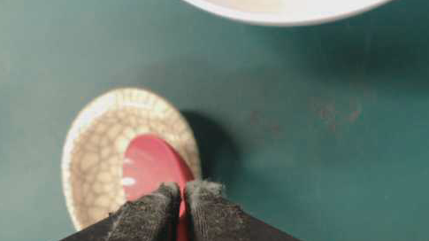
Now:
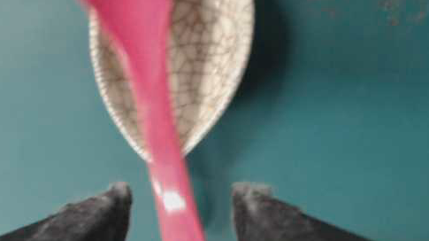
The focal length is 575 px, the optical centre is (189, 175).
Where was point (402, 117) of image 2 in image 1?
[362, 208]
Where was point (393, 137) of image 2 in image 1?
[359, 229]
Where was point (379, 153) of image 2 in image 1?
out of view
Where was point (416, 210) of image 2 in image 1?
out of view
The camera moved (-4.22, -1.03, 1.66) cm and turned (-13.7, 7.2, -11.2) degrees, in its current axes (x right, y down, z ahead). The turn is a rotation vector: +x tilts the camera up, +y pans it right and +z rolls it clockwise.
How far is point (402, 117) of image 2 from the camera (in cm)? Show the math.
In image 1: (362, 208)
Lens distortion: small
Without the rotation = (362, 208) rotated by (13.7, -7.2, 11.2) degrees = (291, 97)
Parallax in x = 291 - 402 = -111 px
Pixels from centre = 291 - 189 = 102 px
Depth = (focal length * move right - pixels from centre * move ahead) / parallax = (575 * (-4.22) - 102 * 1.66) / (-111) = (-2426.5 - 169.32) / (-111) = -2595.82 / (-111) = 23.4 cm
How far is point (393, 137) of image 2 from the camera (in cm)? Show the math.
In image 1: (359, 229)
Lens distortion: small
Without the rotation = (359, 229) rotated by (13.7, -7.2, 11.2) degrees = (283, 116)
Parallax in x = 283 - 393 = -110 px
Pixels from centre = 283 - 189 = 94 px
Depth = (focal length * move right - pixels from centre * move ahead) / parallax = (575 * (-4.22) - 94 * 1.66) / (-110) = (-2426.5 - 156.04) / (-110) = -2582.54 / (-110) = 23.5 cm
